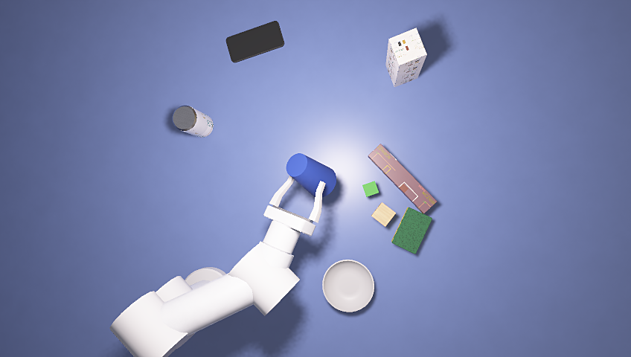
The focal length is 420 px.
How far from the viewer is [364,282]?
1099mm

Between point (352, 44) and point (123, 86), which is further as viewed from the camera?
point (123, 86)

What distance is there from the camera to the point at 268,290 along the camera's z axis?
0.874 meters

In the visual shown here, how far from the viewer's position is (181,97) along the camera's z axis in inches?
47.05

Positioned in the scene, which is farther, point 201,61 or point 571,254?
point 201,61

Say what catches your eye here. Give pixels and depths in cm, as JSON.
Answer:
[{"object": "sponge", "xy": [411, 230], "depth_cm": 106.8}, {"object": "can", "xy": [192, 121], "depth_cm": 105.9}, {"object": "block", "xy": [370, 189], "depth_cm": 106.6}, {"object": "box", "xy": [402, 178], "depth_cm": 106.3}]

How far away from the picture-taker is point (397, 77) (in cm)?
103.3

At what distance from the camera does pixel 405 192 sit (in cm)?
106.0

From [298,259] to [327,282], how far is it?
3.87 inches

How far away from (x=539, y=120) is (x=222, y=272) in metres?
0.918

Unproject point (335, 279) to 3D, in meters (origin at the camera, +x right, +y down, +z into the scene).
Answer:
(0.054, 0.267, 1.111)

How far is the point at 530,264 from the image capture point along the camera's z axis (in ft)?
3.461

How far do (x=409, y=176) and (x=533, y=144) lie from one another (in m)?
0.326

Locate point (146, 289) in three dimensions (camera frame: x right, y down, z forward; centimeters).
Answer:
(-47.7, 31.3, 118.2)

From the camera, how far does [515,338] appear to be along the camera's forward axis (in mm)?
1051

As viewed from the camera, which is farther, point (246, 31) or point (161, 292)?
point (246, 31)

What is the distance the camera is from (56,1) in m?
1.261

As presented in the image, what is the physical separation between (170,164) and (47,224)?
413 mm
